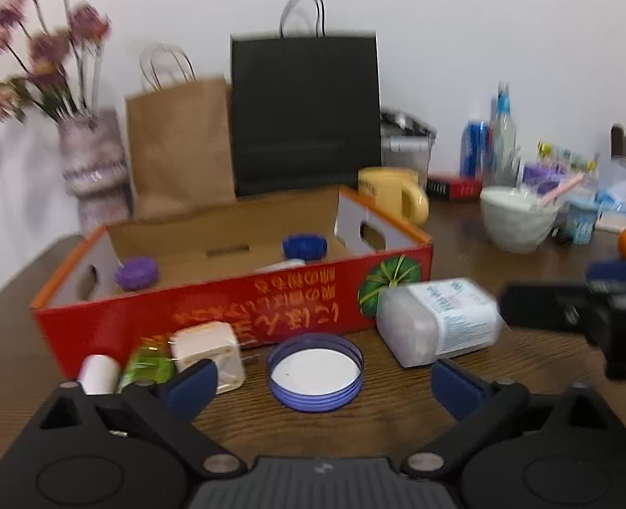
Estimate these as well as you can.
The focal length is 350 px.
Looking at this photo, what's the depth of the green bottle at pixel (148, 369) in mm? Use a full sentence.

The photo places the green bottle at pixel (148, 369) at a depth of 205 millimetres.

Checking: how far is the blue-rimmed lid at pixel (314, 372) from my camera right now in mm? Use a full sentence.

The blue-rimmed lid at pixel (314, 372) lies at roughly 226 millimetres from the camera.

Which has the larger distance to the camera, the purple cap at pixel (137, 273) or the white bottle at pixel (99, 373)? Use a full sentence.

In terms of distance to the camera, between the purple cap at pixel (137, 273) and the white bottle at pixel (99, 373) the larger belongs to the purple cap.

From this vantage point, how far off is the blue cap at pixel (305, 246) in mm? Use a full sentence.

Looking through the camera, the blue cap at pixel (305, 246) is about 407 millimetres away.

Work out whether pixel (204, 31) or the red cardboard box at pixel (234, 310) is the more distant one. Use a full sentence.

Given pixel (204, 31) and the red cardboard box at pixel (234, 310), the farther one from the lens is pixel (204, 31).

